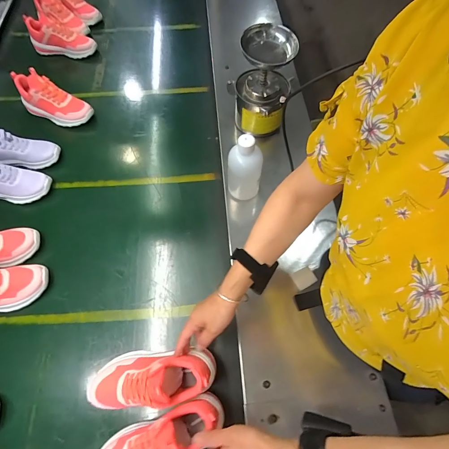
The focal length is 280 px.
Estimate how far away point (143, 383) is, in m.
0.465
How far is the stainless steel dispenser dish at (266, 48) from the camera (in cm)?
63.6
